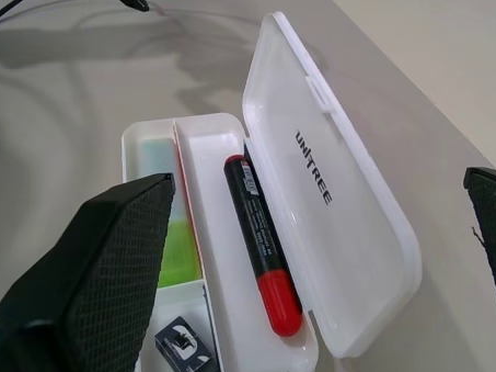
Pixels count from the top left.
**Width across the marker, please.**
about 0.7 inches

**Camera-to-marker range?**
about 8.9 inches

